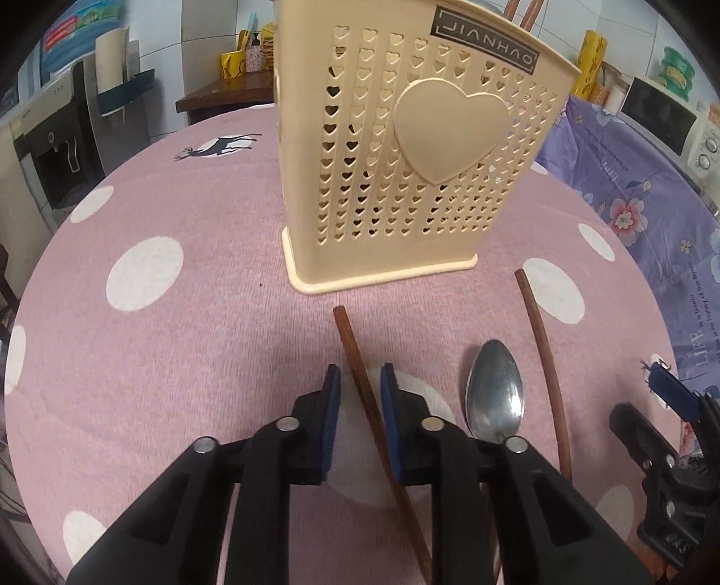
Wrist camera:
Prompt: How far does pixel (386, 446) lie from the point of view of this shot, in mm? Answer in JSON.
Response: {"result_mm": 114}

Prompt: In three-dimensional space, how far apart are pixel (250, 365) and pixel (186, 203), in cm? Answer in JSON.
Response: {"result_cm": 16.7}

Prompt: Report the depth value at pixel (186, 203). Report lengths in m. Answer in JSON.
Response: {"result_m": 0.196}

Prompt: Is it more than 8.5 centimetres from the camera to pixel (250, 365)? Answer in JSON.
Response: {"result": true}

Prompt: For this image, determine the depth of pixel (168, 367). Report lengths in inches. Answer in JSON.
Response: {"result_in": 4.7}

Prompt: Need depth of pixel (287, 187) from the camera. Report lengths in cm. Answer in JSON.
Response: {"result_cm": 10.5}

